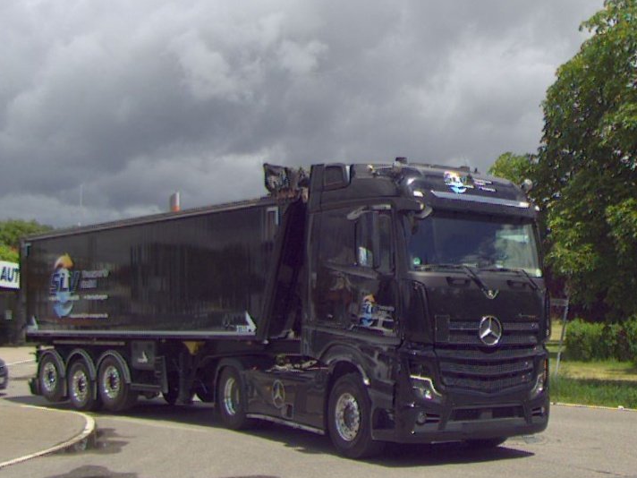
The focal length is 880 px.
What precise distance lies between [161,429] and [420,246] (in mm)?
4738

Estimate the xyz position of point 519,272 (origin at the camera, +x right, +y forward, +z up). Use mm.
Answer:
(2593, 11180, -413)

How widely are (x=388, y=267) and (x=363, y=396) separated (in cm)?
163

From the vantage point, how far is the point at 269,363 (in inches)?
530

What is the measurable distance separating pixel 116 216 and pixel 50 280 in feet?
9.75

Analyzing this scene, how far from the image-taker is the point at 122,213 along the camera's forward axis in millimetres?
16783

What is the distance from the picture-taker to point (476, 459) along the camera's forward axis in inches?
403

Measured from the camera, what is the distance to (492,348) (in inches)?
433

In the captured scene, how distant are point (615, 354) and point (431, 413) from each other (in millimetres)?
34380

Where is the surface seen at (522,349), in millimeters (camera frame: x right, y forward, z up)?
(2609, 11023, -1355)

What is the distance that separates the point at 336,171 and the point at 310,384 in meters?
2.85

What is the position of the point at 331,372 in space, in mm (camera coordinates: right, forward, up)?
(173, 11459, -1680)

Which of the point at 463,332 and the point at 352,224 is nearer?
the point at 463,332

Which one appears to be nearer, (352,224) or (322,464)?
(322,464)

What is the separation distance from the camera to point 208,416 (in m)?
15.2

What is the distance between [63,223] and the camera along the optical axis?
60.4 feet

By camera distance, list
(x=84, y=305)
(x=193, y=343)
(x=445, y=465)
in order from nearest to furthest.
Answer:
(x=445, y=465)
(x=193, y=343)
(x=84, y=305)

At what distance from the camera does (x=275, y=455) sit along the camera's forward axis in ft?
35.7

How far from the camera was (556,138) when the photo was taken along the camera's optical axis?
2280 centimetres

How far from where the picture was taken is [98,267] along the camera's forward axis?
57.0 ft

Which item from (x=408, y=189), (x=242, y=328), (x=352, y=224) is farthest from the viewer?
(x=242, y=328)

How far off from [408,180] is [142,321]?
284 inches

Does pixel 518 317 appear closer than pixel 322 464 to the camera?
No
